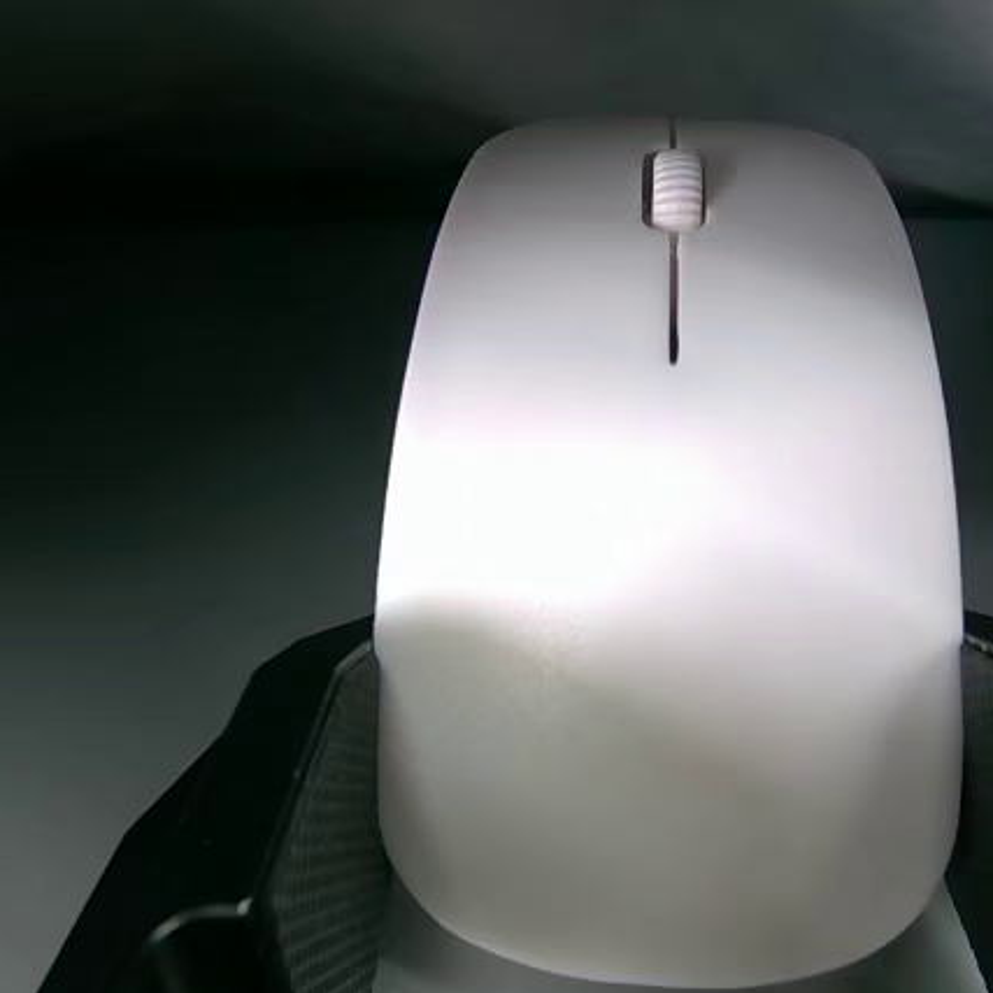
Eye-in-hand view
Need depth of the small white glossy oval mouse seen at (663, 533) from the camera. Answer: 7.6 cm
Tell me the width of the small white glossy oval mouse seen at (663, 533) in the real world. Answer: 5.1 cm
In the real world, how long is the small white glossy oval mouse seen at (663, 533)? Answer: 8.7 cm
